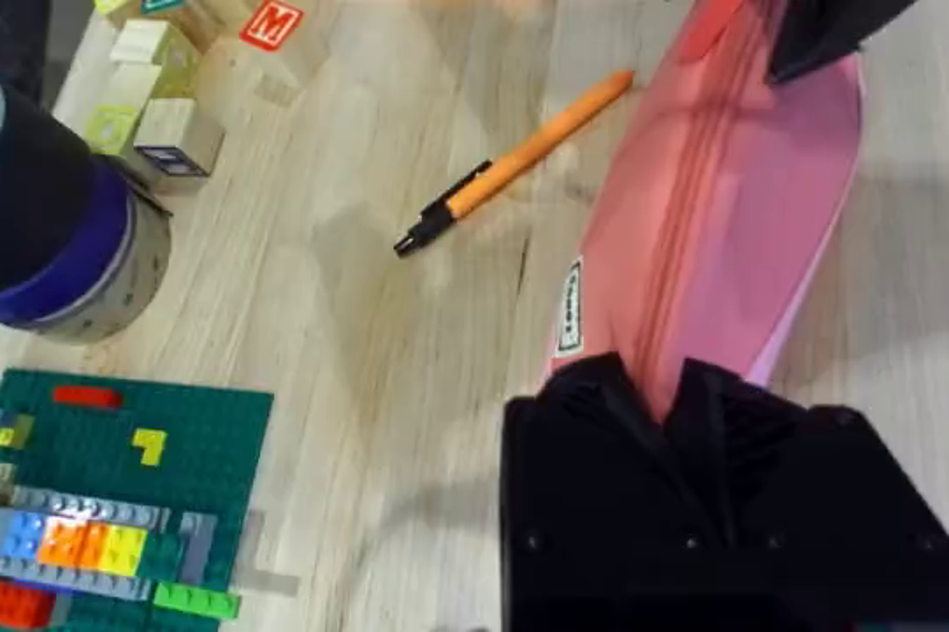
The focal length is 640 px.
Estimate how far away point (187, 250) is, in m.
0.34
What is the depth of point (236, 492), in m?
0.29
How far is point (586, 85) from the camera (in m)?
0.32
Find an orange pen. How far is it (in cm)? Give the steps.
Position in the image: (494, 174)
Edges: (396, 248), (631, 70)
Size in pixels = √((631 - 396)² + (248 - 70)²) = 295 px
True size ≈ 14.3 cm
Depth = focal length · true size / size in pixels = 640 · 14.3 / 295 = 31.0 cm
